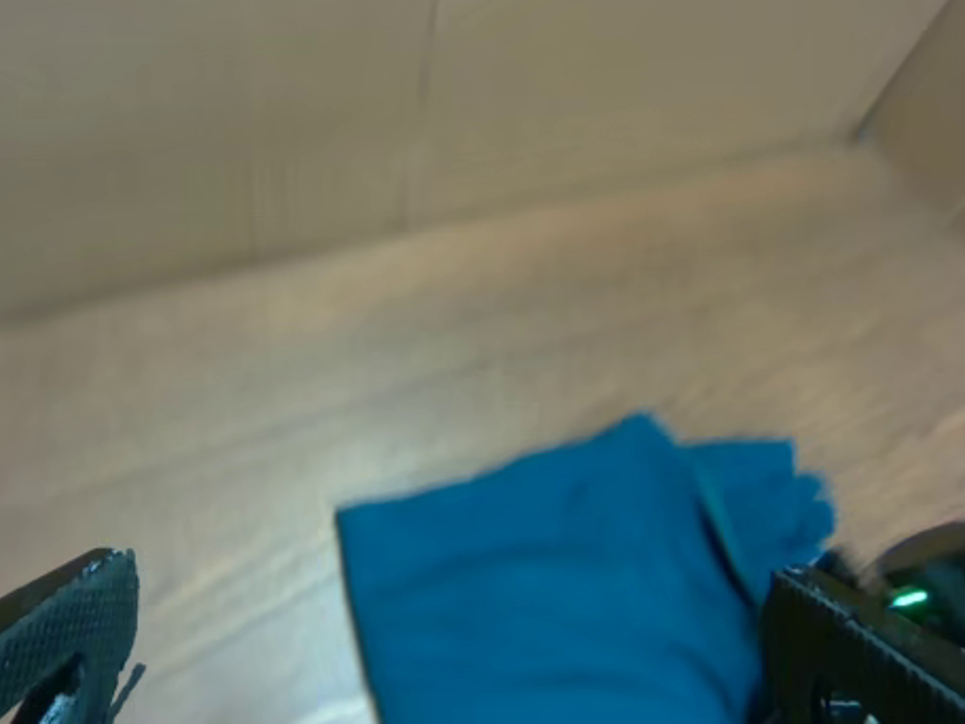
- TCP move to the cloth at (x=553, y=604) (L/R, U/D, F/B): 6.9 centimetres right, then 30.5 centimetres down, then 28.4 centimetres forward
